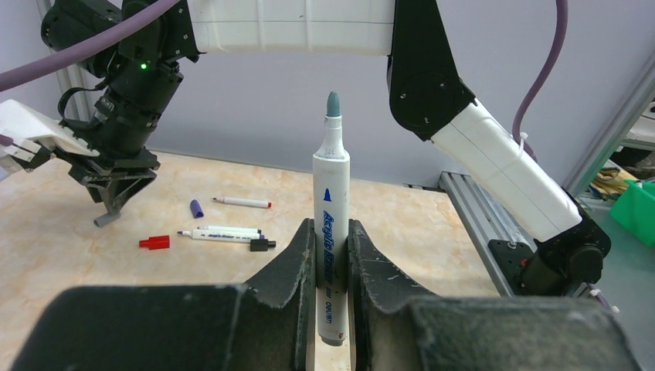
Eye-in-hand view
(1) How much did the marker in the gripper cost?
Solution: The photo can't tell me its price.
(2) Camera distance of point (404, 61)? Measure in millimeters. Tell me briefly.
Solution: Approximately 278 mm.
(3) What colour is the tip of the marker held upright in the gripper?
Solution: Dark teal
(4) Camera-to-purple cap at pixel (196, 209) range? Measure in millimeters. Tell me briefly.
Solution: 477 mm.
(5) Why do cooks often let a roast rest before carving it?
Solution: Resting helps the meat hold on to more of its juices when it is cut.
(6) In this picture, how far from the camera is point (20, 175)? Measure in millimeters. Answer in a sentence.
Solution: Its depth is about 478 mm.
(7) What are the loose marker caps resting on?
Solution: They are resting on a light wooden tabletop.
